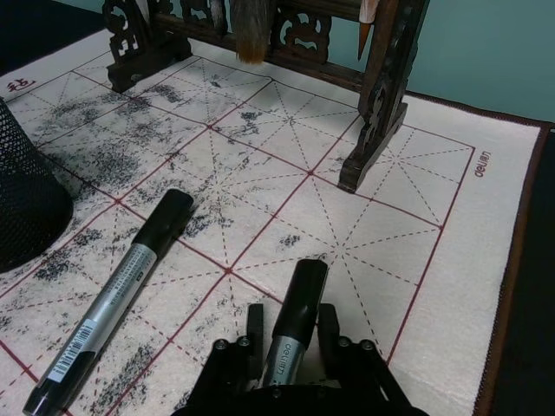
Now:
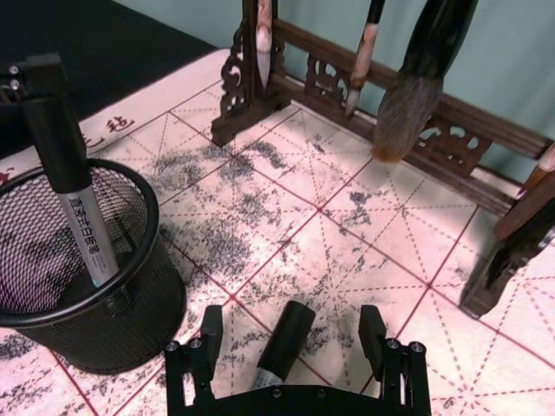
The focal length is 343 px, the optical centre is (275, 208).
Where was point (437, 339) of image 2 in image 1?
[314, 211]
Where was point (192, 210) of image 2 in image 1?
[85, 139]
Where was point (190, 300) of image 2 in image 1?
[76, 210]
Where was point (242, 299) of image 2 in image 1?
[127, 202]
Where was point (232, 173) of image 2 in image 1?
[129, 110]
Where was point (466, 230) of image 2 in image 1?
[349, 129]
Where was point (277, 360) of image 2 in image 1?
[148, 235]
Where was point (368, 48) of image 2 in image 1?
out of view
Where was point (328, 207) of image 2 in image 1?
[218, 125]
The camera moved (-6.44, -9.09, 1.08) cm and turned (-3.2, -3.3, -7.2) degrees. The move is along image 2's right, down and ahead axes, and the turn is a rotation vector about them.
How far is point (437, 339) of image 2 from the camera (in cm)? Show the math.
In image 1: (314, 211)
Lens distortion: small
Corrected for the turn = (314, 211) rotated by (3.2, 3.3, 7.2) degrees = (335, 198)
Parallax in y = 198 - 339 = -141 px
Pixels from centre = 198 - 208 = -10 px
Depth = (focal length * move down - pixels from centre * move ahead) / parallax = (343 * (-9.09) - (-10) * 1.08) / (-141) = (-3117.87 - (-10.8)) / (-141) = -3107.07 / (-141) = 22.0 cm
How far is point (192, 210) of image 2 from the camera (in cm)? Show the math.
In image 1: (85, 139)
Lens distortion: small
Corrected for the turn = (85, 139) rotated by (3.2, 3.3, 7.2) degrees = (119, 99)
Parallax in y = 99 - 210 = -111 px
Pixels from centre = 99 - 208 = -109 px
Depth = (focal length * move down - pixels from centre * move ahead) / parallax = (343 * (-9.09) - (-109) * 1.08) / (-111) = (-3117.87 - (-117.72)) / (-111) = -3000.15 / (-111) = 27.0 cm
